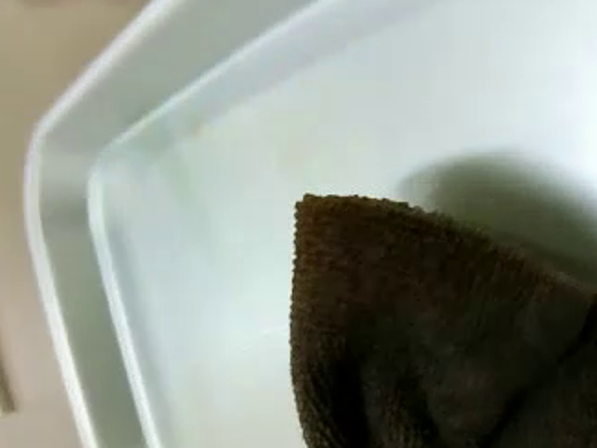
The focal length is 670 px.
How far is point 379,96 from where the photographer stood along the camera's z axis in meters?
0.161

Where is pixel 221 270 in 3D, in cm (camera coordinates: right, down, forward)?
(-2.6, 1.5, 22.5)

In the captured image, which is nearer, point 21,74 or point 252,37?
point 252,37

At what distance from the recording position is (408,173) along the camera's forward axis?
6.23 inches

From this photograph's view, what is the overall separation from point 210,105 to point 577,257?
130mm

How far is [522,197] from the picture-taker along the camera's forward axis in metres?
0.135

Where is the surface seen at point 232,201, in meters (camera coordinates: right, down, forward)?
(-0.021, -0.007, 0.213)

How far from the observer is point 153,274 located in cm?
26.2

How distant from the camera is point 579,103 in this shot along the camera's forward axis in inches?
4.78

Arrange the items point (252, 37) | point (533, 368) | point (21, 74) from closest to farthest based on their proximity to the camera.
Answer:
point (533, 368) < point (252, 37) < point (21, 74)

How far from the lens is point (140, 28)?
0.194 metres

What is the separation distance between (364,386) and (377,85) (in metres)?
0.075

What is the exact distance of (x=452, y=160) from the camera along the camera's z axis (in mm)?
147

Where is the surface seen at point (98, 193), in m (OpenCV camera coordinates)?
(-0.088, -0.015, 0.287)

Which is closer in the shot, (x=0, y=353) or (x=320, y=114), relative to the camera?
(x=320, y=114)

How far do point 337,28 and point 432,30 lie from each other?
0.030 m

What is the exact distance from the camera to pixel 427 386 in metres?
0.121

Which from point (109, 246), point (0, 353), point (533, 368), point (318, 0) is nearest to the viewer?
point (533, 368)

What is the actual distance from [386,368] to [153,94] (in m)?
0.145

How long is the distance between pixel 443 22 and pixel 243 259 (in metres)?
0.103

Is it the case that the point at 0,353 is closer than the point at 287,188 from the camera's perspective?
No

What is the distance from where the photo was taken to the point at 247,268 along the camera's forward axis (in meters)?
0.214

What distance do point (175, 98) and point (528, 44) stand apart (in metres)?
0.133
